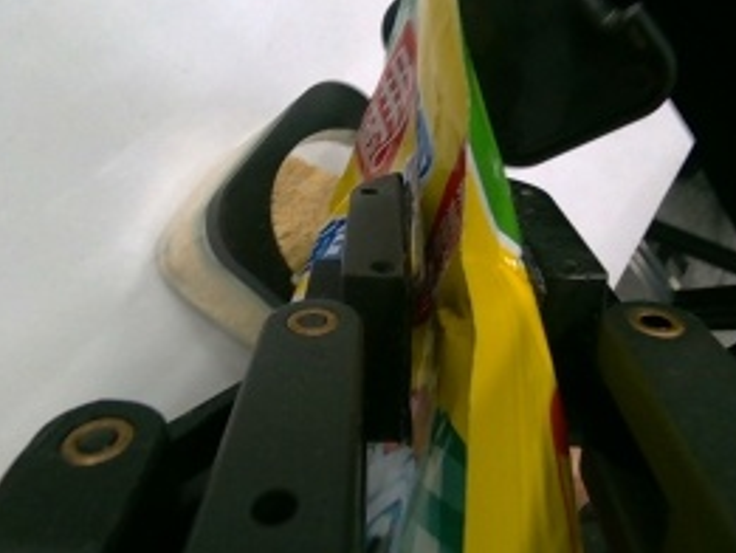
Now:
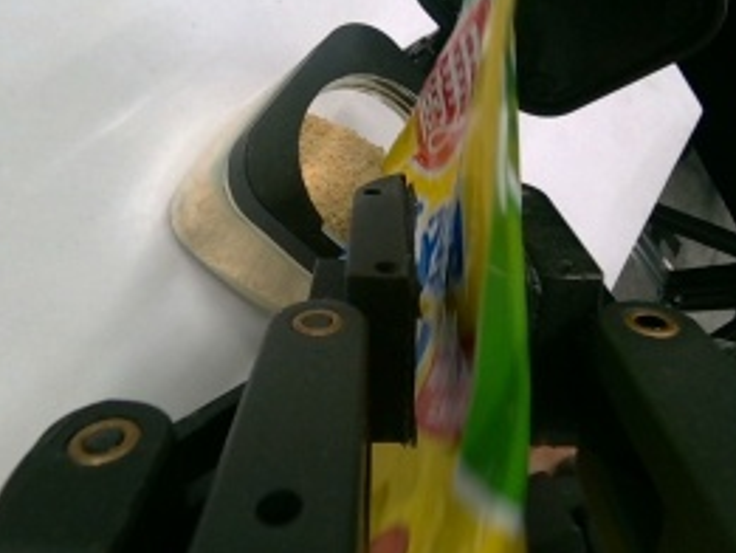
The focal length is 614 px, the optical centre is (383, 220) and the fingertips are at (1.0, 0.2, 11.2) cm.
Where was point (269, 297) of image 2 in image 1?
[249, 335]
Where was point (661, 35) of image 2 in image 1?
[618, 100]
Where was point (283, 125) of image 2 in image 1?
[259, 180]
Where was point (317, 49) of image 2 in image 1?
[294, 105]
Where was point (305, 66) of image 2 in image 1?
[284, 120]
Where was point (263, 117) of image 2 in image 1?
[243, 168]
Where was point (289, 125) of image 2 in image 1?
[264, 180]
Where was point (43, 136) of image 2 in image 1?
[39, 181]
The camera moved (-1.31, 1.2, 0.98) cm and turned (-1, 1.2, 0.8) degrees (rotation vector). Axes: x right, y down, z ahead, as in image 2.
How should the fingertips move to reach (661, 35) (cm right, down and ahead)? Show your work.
Match in image 1: (618, 100)
Lens distortion: small
Without the rotation = (618, 100) rotated by (1, -1.2, -0.8) degrees = (602, 87)
Disparity in x = 602 − 661 = -59 px
Pixels from centre = 602 − 383 = 219 px
Depth = (focal length × move right − pixels from centre × move ahead) ÷ disparity = (614 × (-1.31) − 219 × 0.98) ÷ (-59) = (-804.34 − 214.62) ÷ (-59) = -1018.96 ÷ (-59) = 17.3 cm
Right of the camera = (x − centre x) × depth ÷ focal length = (661 − 383) × 17.3 ÷ 614 = 7.8 cm
Down from the camera = (y − centre y) × depth ÷ focal length = (35 − 220) × 17.3 ÷ 614 = -5.2 cm
Offset = (right, down, depth) − fingertips = (7.8, -5.2, 17.3) − (1.0, 0.2, 11.2) = (6.8, -5.4, 6.1) cm
Is that point where the fingertips would close? no
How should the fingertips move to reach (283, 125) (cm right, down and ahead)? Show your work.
Match in image 1: (259, 180)
Lens distortion: small
Without the rotation = (259, 180) rotated by (1, -1.2, -0.8) degrees = (245, 171)
Disparity in y = 171 − 125 = 46 px
Pixels from centre = 171 − 220 = -49 px
Depth = (focal length × move down − pixels from centre × move ahead) ÷ disparity = (614 × 1.2 − (-49) × 0.98) ÷ 46 = (736.8 − (-48.02)) ÷ 46 = 784.82 ÷ 46 = 17.1 cm
Right of the camera = (x − centre x) × depth ÷ focal length = (283 − 383) × 17.1 ÷ 614 = -2.8 cm
Down from the camera = (y − centre y) × depth ÷ focal length = (125 − 220) × 17.1 ÷ 614 = -2.6 cm
Offset = (right, down, depth) − fingertips = (-2.8, -2.6, 17.1) − (1.0, 0.2, 11.2) = (-3.8, -2.8, 5.9) cm
Is that point where the fingertips would close? no
